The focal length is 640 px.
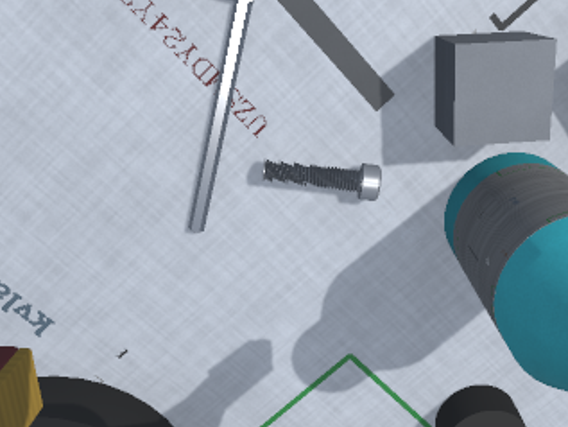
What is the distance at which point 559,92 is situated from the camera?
0.211 metres

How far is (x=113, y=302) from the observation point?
24.0cm

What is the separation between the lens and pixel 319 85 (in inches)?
8.34

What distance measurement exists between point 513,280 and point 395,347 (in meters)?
0.097

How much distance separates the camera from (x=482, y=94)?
0.182m

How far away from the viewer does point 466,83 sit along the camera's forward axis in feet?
0.595

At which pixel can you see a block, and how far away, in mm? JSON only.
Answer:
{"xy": [493, 87], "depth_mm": 181}

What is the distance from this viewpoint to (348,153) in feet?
0.720

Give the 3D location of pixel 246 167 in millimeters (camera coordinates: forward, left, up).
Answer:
(222, 12, 16)

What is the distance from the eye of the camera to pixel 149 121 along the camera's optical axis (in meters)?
0.217

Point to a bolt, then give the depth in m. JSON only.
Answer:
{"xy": [328, 176], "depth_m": 0.213}

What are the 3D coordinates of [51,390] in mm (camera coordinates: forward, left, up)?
(243, 84, -65)

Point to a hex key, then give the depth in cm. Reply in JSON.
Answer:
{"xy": [226, 74], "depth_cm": 20.7}

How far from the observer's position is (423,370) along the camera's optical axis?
249mm
